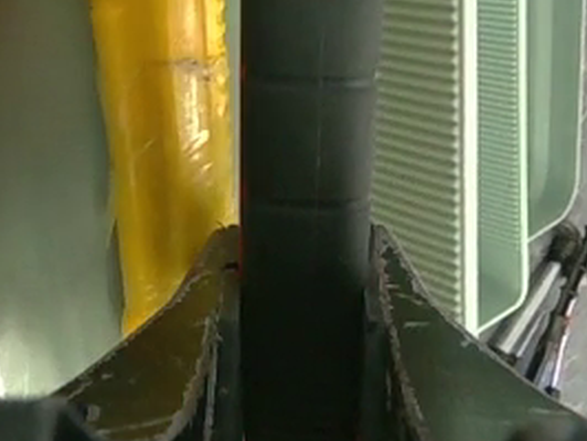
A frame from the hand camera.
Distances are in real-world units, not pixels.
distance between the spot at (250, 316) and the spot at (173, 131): 1.4 in
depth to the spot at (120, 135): 5.3 in
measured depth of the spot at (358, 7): 3.9 in
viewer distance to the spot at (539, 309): 26.4 in
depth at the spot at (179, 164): 5.4 in
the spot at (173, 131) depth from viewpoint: 5.3 in
